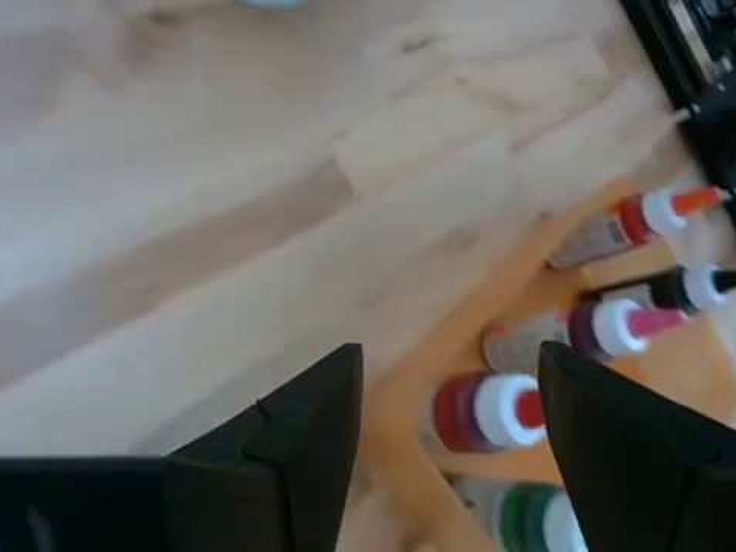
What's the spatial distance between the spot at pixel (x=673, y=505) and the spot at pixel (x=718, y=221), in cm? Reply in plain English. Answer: As the crow flies, the spot at pixel (x=673, y=505) to the spot at pixel (x=718, y=221) is 62.8 centimeters.
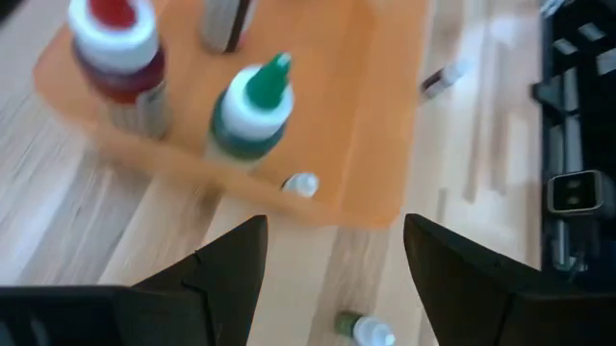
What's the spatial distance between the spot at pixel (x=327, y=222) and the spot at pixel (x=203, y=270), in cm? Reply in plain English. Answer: As the crow flies, the spot at pixel (x=327, y=222) to the spot at pixel (x=203, y=270) is 16.3 centimeters.
